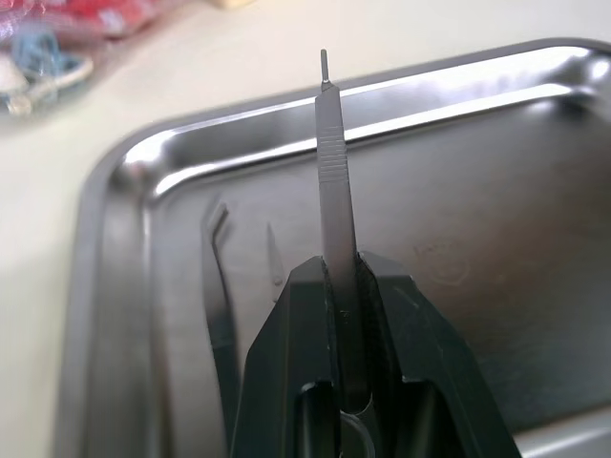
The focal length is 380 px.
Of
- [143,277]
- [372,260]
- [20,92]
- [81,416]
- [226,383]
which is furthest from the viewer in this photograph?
[20,92]

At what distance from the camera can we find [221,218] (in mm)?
184

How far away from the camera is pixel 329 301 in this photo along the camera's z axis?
0.07 m

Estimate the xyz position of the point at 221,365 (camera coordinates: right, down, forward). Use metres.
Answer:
(-0.032, 0.051, 0.139)

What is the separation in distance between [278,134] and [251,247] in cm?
6.5

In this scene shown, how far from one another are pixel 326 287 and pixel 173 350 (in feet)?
0.32

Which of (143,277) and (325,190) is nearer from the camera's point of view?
(325,190)

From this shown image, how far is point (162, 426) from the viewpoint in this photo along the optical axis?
0.13 metres

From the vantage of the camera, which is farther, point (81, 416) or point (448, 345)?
point (81, 416)

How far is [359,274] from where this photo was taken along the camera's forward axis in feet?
0.28

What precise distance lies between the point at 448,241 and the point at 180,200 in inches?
5.19

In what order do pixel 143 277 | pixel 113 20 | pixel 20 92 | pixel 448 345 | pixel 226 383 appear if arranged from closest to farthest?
pixel 448 345 → pixel 226 383 → pixel 143 277 → pixel 20 92 → pixel 113 20

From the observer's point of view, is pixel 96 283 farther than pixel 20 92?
No

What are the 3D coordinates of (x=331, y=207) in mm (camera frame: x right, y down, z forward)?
(7, -5, 99)

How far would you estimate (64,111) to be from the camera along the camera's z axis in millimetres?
256

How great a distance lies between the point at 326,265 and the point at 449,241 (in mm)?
97

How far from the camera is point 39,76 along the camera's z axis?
9.34 inches

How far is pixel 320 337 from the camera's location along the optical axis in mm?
64

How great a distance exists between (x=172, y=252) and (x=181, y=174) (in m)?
0.04

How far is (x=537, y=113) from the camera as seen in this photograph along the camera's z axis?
0.23 meters

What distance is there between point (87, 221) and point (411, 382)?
0.15 meters

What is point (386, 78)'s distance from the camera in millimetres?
202

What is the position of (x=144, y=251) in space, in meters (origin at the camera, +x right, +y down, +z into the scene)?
(-0.076, 0.011, 0.177)
